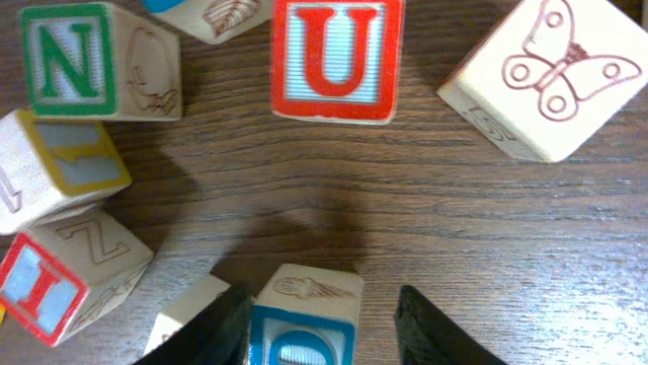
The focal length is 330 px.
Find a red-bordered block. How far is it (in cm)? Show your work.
Location: (336, 35)
Opposite edges: (272, 56), (398, 62)
Span in pixels = √((398 − 272)² + (62 − 56)²) = 126 px
True span ≈ 3.0 cm
Depth = focal length × true span / span in pixels = 330 × 3.0 / 126 = 7.9 cm
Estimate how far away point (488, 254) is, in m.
0.109
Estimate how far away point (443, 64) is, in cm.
10.3
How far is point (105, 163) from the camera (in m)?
0.117
